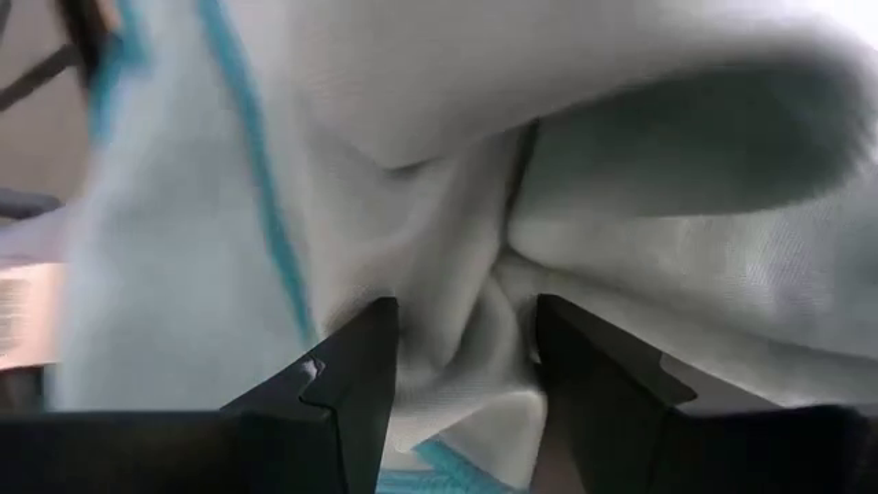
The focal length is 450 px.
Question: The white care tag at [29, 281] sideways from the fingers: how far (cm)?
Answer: left: 10.0

